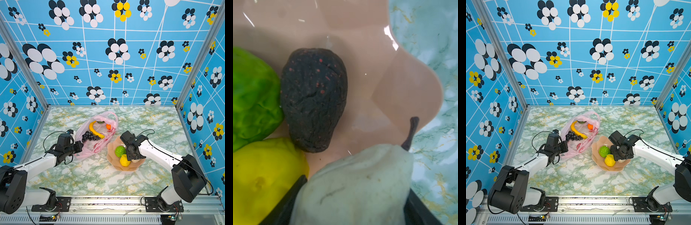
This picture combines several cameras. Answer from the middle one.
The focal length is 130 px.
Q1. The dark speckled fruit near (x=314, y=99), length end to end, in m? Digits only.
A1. 0.077

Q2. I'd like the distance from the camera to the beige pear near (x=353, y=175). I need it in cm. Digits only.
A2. 6.9

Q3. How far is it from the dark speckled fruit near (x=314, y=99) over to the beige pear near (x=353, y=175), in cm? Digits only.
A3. 4.9

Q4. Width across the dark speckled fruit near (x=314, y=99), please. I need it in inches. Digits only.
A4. 1.8

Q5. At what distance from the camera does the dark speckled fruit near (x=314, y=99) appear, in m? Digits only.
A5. 0.081

